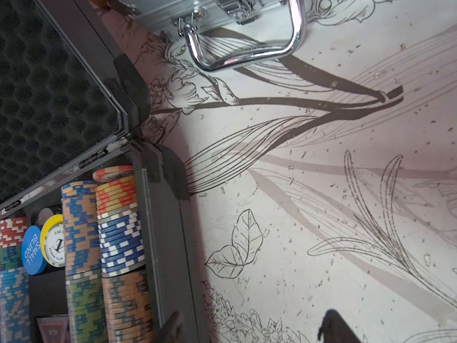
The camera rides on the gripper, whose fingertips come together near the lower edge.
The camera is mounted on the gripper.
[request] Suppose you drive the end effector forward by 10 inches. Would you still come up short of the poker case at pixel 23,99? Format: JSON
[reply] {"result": false}
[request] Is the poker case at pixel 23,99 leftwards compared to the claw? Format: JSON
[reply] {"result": true}
